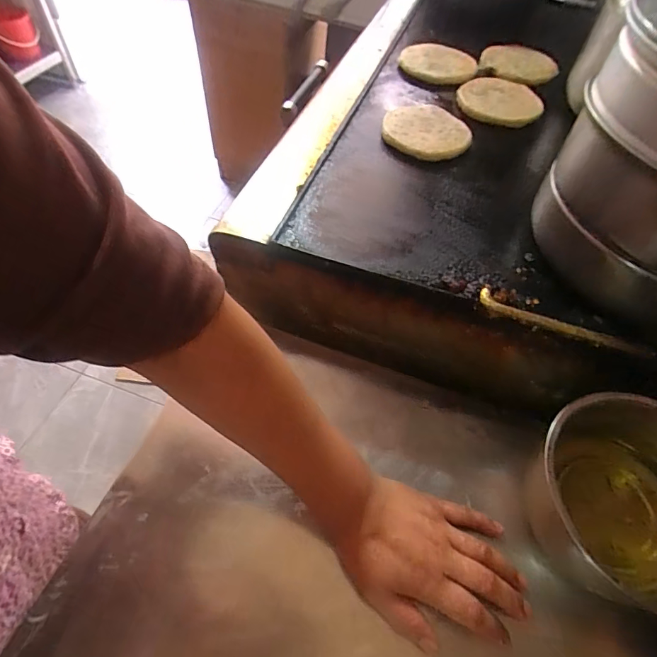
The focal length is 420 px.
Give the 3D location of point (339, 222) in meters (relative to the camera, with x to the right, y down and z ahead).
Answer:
(0.012, -0.116, 0.459)

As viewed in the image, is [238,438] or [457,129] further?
[457,129]

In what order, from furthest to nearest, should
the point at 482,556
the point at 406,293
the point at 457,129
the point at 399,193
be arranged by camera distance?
the point at 457,129 > the point at 399,193 > the point at 406,293 > the point at 482,556

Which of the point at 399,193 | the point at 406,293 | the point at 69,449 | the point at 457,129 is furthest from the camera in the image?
the point at 69,449

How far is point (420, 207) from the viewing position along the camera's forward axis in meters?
0.474

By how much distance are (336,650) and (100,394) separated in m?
1.178

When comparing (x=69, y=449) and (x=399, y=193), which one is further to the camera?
(x=69, y=449)

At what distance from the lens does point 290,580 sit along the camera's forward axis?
0.346 metres

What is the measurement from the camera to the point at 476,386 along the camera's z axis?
475 mm

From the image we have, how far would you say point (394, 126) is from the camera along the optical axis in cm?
55.3

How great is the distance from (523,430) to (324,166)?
1.263 ft

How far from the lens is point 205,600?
33.8cm

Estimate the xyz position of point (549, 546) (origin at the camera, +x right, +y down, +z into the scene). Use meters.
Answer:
(0.191, 0.188, 0.362)

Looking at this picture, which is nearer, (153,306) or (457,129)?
(153,306)

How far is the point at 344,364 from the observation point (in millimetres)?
505

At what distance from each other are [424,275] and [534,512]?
23.6 centimetres

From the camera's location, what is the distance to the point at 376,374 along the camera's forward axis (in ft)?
1.640

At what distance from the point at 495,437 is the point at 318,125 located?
1.725ft

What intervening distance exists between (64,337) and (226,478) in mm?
221

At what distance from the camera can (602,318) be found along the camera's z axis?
39.2 cm

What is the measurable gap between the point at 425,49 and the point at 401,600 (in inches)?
29.93

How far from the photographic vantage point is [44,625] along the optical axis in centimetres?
32.2

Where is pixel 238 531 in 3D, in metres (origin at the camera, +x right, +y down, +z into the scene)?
(-0.079, 0.178, 0.368)
